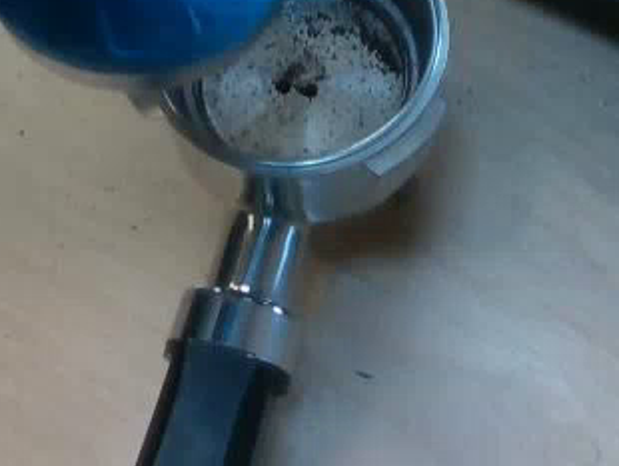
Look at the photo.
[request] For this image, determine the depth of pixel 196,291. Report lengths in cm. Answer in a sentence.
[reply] Pixel 196,291 appears at a camera distance of 24.4 centimeters.
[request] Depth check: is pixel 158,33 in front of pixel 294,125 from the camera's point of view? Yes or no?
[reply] Yes.
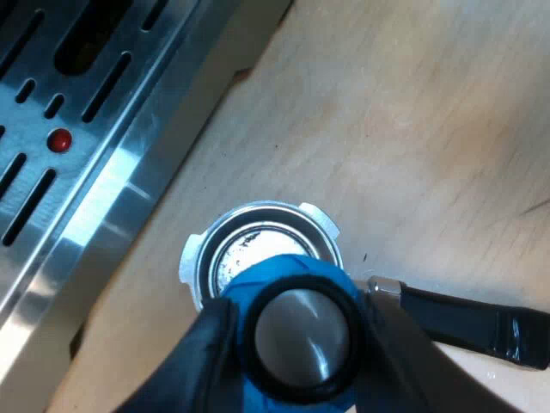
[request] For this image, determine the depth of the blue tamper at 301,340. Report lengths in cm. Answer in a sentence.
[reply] The blue tamper at 301,340 appears at a camera distance of 9.8 centimeters.
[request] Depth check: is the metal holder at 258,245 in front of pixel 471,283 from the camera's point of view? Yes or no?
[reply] Yes.
